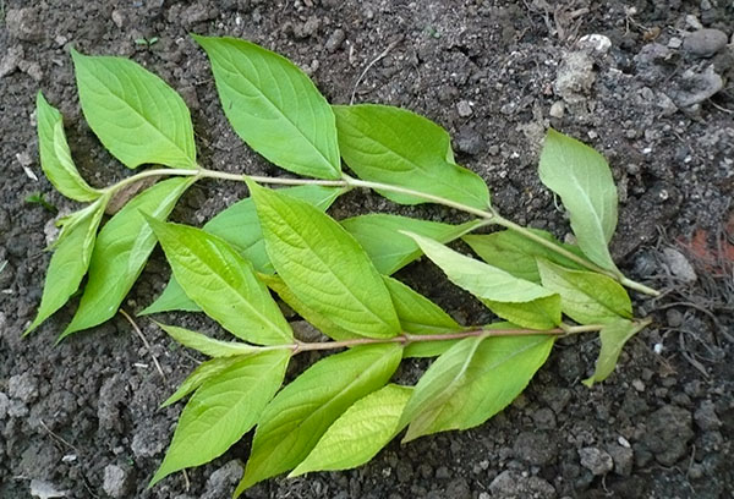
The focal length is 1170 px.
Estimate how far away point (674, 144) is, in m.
0.49
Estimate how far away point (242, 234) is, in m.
0.49
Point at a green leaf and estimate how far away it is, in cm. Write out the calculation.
Location: (242, 240)
Opposite edges: (140, 313), (340, 188)
Size in pixels = √((340 − 140)² + (313 − 188)²) = 236 px
Physical size ≈ 10.0 cm
Depth = focal length × physical size ÷ size in pixels = 1170 × 10.0 ÷ 236 = 49.6 cm
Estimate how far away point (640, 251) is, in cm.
48.4
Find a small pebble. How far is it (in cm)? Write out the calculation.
Location: (705, 42)
Opposite edges: (683, 47), (726, 38)
Size in pixels = √((726 − 683)² + (47 − 38)²) = 44 px
Physical size ≈ 1.9 cm
Depth = focal length × physical size ÷ size in pixels = 1170 × 1.9 ÷ 44 = 50.5 cm
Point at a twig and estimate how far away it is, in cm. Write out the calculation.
Location: (144, 343)
Opposite edges: (121, 308), (166, 383)
Size in pixels = √((166 − 121)² + (383 − 308)²) = 87 px
Physical size ≈ 3.8 cm
Depth = focal length × physical size ÷ size in pixels = 1170 × 3.8 ÷ 87 = 51.1 cm
